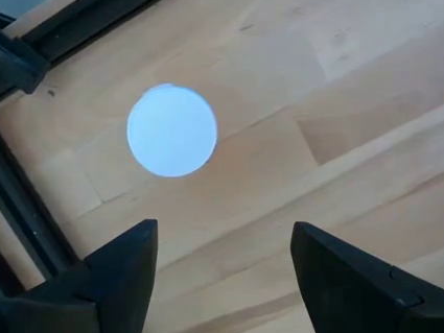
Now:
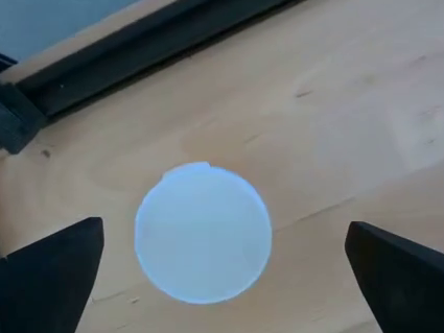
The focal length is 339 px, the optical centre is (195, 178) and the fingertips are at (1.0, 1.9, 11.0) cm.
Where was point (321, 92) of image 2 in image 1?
[259, 25]
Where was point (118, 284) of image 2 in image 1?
[121, 185]
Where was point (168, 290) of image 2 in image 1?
[155, 169]
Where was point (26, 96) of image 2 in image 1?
[31, 47]
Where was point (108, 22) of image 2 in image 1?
out of view
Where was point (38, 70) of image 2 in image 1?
[38, 24]
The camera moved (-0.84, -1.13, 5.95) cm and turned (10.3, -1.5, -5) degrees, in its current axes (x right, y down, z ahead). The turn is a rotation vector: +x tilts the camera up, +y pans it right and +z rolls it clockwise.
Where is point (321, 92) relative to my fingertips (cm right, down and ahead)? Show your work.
Same point in image 1: (259, 25)
Lens distortion: small
Corrected for the turn = (259, 25) rotated by (-10.3, 1.5, 5) degrees = (274, 99)
Parallax in x = 274 - 321 = -47 px
Pixels from centre = 274 - 195 = 79 px
Depth = (focal length * move right - pixels from centre * move ahead) / parallax = (339 * (-0.84) - 79 * 5.95) / (-47) = (-284.76 - 470.05) / (-47) = -754.81 / (-47) = 16.1 cm
Right of the camera = (x - centre x) * depth / focal length = (321 - 195) * 16.1 / 339 = 6.0 cm
Down from the camera = (y - centre y) * depth / focal length = (92 - 178) * 16.1 / 339 = -4.1 cm
Offset = (right, down, depth) - fingertips = (6.0, -4.1, 16.1) - (1.0, 1.9, 11.0) = (5.0, -6.0, 5.1) cm
Is that point where the fingertips would close? no
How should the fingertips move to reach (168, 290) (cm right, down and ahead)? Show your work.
Same point in image 1: (155, 169)
Lens distortion: small
Corrected for the turn = (155, 169) rotated by (-10.3, 1.5, 5) degrees = (162, 227)
Parallax in y = 227 - 290 = -63 px
Pixels from centre = 227 - 178 = 49 px
Depth = (focal length * move down - pixels from centre * move ahead) / parallax = (339 * (-1.13) - 49 * 5.95) / (-63) = (-383.07 - 291.55) / (-63) = -674.62 / (-63) = 10.7 cm
Right of the camera = (x - centre x) * depth / focal length = (168 - 195) * 10.7 / 339 = -0.9 cm
Down from the camera = (y - centre y) * depth / focal length = (290 - 178) * 10.7 / 339 = 3.5 cm
Offset = (right, down, depth) - fingertips = (-0.9, 3.5, 10.7) - (1.0, 1.9, 11.0) = (-1.9, 1.6, -0.3) cm
Is that point where the fingertips would close? maybe
